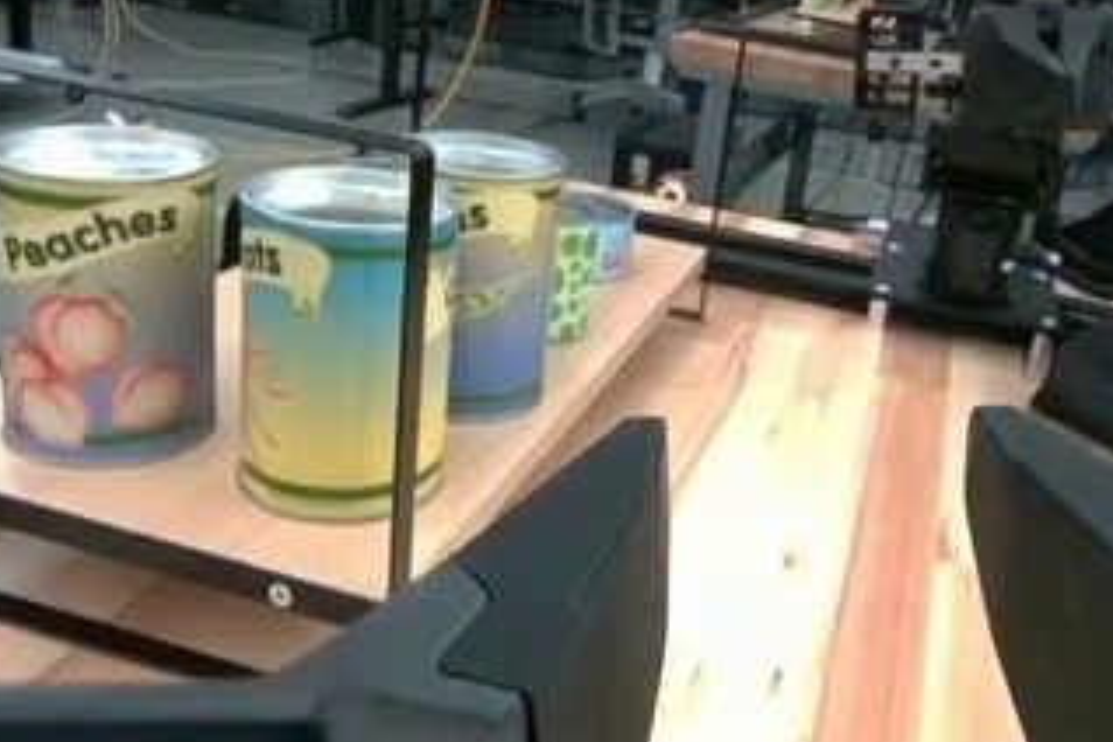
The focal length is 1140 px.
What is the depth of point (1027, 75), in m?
0.536
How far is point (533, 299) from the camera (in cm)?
44.0
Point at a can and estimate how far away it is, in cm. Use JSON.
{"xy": [106, 187], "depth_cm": 34.4}
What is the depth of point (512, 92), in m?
3.769
